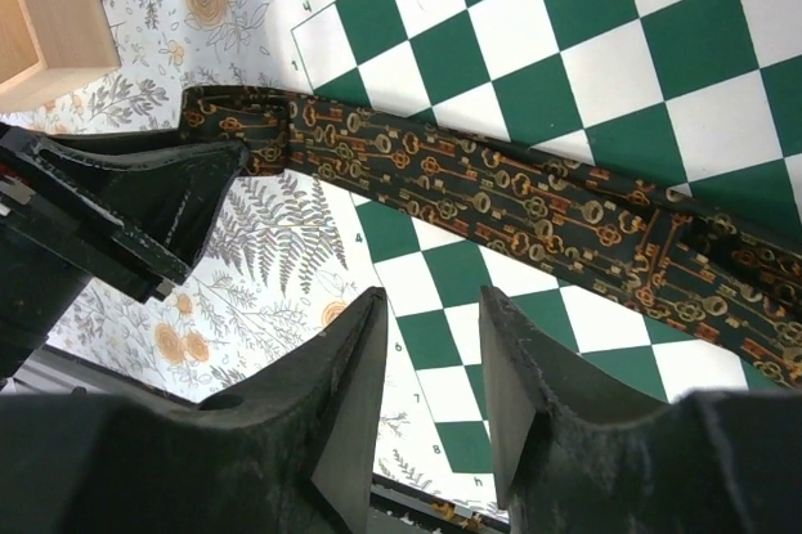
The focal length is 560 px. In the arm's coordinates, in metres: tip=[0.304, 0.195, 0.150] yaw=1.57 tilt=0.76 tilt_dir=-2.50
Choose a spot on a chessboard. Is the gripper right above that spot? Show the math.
Chessboard: pixel (724, 54)
Going straight down, the gripper lands at: (577, 199)
Offset right in the image ≈ 0.053 m
Offset up in the image ≈ 0.064 m
Image right, in the arm's axes = (cos(yaw), sin(yaw)) = (cos(1.57), sin(1.57)) = (0.001, 1.000)
Image up, in the arm's axes = (-sin(yaw), cos(yaw)) = (-1.000, 0.001)
Move = offset right · image right + offset up · image up = 0.053 · (0.001, 1.000) + 0.064 · (-1.000, 0.001) = (-0.064, 0.053) m
Goal = tip + move = (0.304, 0.195) + (-0.064, 0.053) = (0.240, 0.248) m
Distance to move = √((-0.064)² + 0.053²) = 0.083 m
Lined up (within 0.02 m)? 0.083 ≥ 0.02, so no
